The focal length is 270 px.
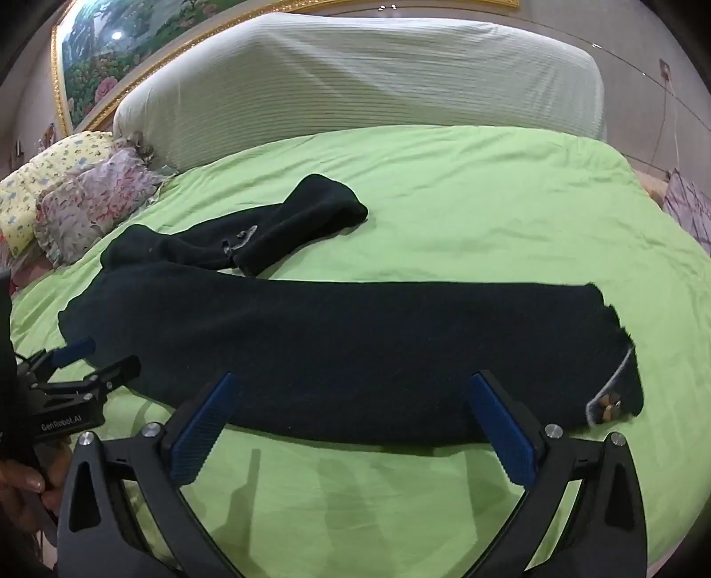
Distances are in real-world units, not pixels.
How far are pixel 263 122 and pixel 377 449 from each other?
674 mm

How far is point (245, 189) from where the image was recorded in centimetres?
47.3

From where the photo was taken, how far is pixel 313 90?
483 mm

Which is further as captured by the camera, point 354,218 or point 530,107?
point 530,107

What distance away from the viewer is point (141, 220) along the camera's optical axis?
504mm

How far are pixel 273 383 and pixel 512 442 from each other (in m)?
0.14

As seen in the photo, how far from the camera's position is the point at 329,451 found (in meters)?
0.14

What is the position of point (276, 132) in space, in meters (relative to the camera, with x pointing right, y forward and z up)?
(-0.182, 0.551, 0.385)

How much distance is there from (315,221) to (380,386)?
20.8 centimetres

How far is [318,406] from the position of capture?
0.15 m

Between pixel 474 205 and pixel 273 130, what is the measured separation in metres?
0.51

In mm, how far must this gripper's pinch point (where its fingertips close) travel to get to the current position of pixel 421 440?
56

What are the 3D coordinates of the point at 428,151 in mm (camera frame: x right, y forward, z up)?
(139, 443, 263)

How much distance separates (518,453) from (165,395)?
23.5 cm

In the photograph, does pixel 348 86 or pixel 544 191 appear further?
pixel 348 86

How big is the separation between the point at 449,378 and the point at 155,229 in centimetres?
56.3

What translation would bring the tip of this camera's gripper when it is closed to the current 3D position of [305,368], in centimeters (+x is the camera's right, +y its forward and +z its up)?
(-3.1, 4.2, -1.2)

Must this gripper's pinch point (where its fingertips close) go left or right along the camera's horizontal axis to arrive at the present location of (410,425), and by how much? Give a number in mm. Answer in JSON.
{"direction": "right", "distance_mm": 30}

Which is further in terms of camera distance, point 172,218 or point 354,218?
point 172,218

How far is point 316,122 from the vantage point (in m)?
0.53

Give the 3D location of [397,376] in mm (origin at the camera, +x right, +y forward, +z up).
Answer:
(27, 155, -49)

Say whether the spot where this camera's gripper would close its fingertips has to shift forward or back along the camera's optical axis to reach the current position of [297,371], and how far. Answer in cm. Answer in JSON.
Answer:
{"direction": "forward", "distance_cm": 4.2}

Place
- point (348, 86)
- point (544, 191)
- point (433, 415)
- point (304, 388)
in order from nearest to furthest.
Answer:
point (433, 415)
point (304, 388)
point (544, 191)
point (348, 86)

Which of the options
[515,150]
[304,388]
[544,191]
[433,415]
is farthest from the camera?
[515,150]

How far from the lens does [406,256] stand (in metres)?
0.25

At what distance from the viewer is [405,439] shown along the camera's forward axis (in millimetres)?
132

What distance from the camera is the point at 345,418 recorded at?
0.479 feet
